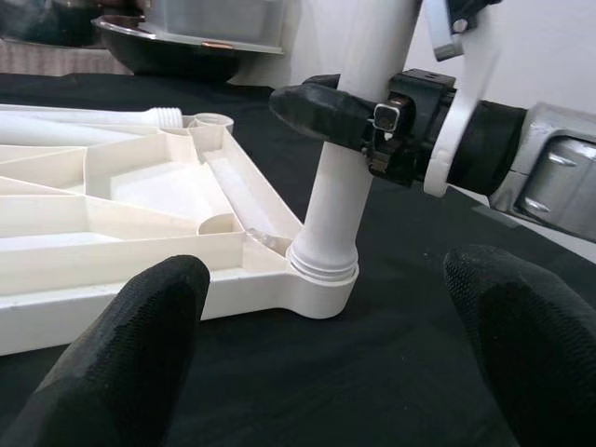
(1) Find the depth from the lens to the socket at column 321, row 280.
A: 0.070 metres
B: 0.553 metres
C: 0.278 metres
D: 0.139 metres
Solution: C
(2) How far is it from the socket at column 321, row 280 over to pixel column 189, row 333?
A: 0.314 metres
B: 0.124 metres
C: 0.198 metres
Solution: C
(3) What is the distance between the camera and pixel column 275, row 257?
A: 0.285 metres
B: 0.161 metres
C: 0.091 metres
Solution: A
